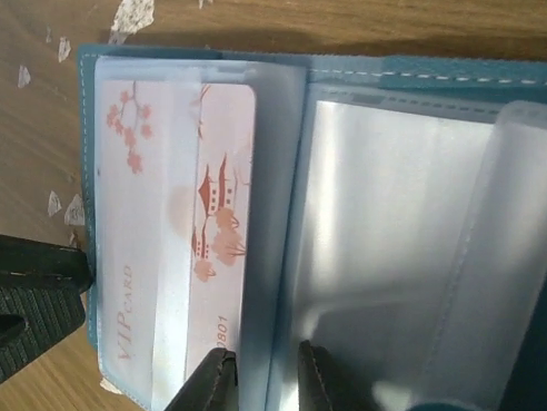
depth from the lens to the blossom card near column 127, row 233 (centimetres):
11.4
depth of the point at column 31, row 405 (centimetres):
21.3
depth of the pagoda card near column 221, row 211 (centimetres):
9.1
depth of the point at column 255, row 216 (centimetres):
8.8
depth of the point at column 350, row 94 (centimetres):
8.2
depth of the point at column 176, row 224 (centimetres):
10.0
